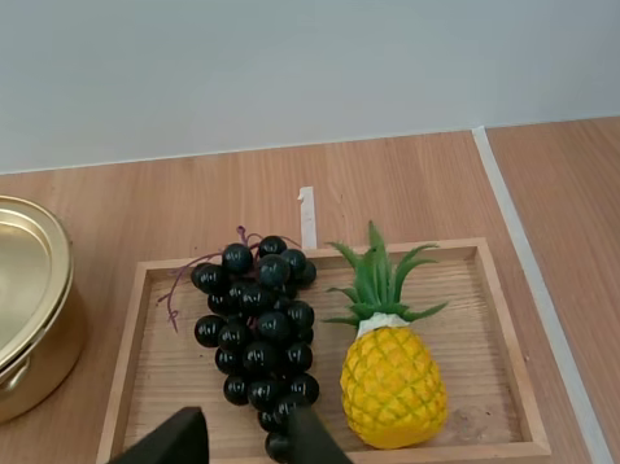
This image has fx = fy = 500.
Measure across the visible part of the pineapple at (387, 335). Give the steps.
Actual size ≈ 11.8 cm
Endpoints: (387, 253), (387, 447)
Size in pixels = 447 − 253 = 194 px
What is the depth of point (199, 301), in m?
0.378
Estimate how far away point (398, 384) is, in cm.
26.4
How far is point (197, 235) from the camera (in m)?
0.428
